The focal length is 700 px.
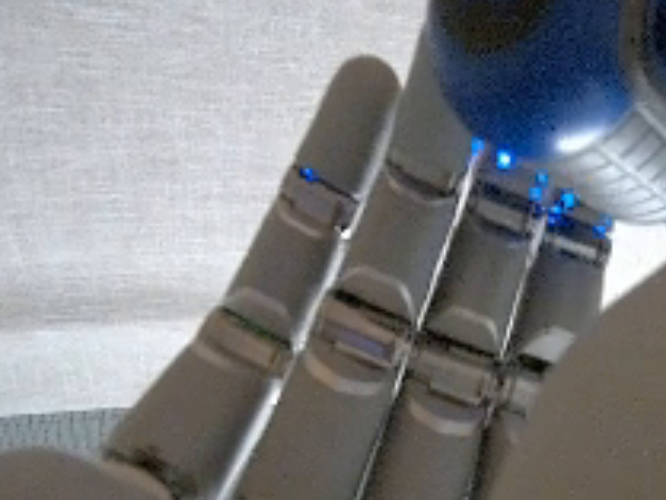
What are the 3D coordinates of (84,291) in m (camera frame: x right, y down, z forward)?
(-0.220, 0.042, 0.699)

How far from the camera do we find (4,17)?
22.42 inches

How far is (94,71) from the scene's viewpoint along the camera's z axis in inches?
23.51

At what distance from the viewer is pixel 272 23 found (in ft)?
1.975

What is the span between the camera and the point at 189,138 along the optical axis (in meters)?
0.638

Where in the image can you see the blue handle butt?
[559,4]

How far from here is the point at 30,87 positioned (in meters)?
0.596

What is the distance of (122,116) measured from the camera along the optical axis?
61.9 cm

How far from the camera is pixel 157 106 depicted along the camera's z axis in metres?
0.619

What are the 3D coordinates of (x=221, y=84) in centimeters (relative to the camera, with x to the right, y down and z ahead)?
(-8.2, -11.7, 61.8)

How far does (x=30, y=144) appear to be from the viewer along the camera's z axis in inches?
24.36
